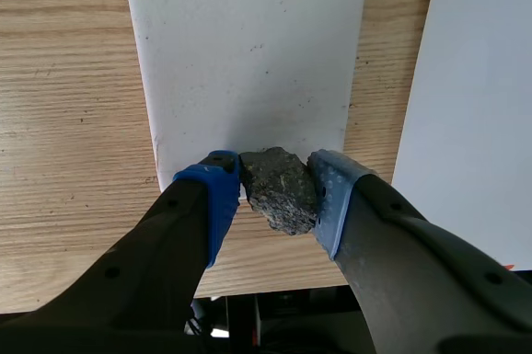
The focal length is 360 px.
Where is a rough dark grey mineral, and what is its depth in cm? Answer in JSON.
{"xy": [277, 181], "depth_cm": 12.1}
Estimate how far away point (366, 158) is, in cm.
13.5
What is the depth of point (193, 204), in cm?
10.0
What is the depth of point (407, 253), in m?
0.09
